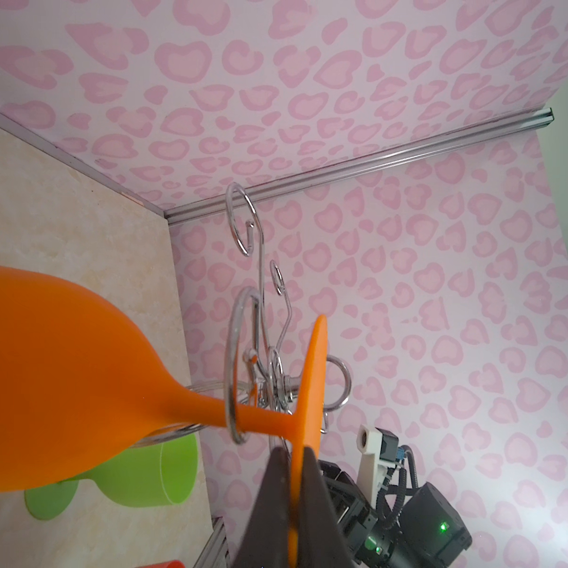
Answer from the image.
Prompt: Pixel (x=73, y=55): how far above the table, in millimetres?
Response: Approx. 125 mm.

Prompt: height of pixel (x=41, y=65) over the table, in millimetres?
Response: Approx. 84 mm.

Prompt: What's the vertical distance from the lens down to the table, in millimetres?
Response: Approx. 370 mm.

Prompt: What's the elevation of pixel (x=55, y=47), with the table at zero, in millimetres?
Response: Approx. 116 mm.

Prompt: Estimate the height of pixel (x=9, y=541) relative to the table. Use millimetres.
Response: Approx. 0 mm.

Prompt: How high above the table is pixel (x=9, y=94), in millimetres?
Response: Approx. 17 mm.

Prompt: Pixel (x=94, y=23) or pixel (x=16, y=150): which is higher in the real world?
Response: Pixel (x=94, y=23).

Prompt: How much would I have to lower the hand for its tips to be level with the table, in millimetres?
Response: Approx. 347 mm.

